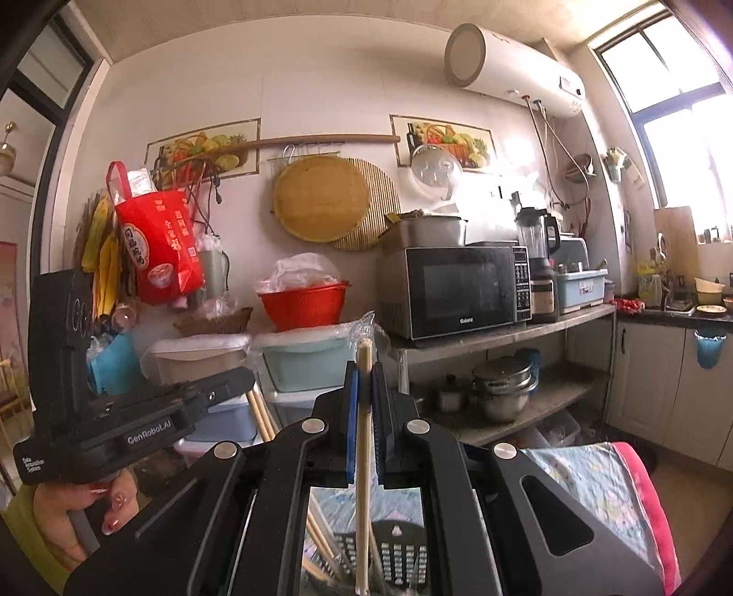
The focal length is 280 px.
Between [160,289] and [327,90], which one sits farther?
[327,90]

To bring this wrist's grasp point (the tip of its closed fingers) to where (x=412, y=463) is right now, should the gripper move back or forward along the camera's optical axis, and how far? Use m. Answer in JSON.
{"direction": "back", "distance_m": 0.060}

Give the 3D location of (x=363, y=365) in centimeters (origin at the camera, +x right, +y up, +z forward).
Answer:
(0.0, -2.6, 11.4)

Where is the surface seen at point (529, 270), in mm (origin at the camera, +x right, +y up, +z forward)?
(602, 114, 895)

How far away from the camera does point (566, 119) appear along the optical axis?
1.179 m

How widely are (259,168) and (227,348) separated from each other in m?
0.741

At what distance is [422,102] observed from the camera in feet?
3.761

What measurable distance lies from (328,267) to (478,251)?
0.475 m

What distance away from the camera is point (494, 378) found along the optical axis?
0.878 m

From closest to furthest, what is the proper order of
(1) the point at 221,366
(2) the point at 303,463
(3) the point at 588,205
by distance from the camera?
(2) the point at 303,463, (1) the point at 221,366, (3) the point at 588,205

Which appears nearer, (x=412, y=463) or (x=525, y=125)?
(x=412, y=463)

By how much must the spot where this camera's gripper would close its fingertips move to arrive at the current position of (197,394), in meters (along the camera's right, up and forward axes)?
(-0.094, -0.015, 0.001)

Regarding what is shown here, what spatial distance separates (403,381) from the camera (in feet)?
2.437

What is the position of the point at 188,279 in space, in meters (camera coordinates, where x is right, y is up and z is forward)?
(-0.602, 0.076, 0.831)

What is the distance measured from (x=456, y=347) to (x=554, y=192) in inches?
50.22

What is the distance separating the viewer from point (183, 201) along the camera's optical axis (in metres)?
0.858

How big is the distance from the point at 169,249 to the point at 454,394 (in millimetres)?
1159

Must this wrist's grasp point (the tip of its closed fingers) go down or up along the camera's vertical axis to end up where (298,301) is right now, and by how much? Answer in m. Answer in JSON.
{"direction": "up", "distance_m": 0.036}

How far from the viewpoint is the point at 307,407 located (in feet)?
2.398

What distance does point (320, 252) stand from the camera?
1069 millimetres

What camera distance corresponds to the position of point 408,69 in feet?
3.699

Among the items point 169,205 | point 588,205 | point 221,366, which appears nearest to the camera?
point 221,366

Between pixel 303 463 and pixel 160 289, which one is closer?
pixel 303 463

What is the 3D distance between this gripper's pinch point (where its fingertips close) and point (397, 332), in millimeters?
766

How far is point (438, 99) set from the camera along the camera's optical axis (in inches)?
45.79

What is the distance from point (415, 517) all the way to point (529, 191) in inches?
61.64

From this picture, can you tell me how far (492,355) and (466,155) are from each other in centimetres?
98.3
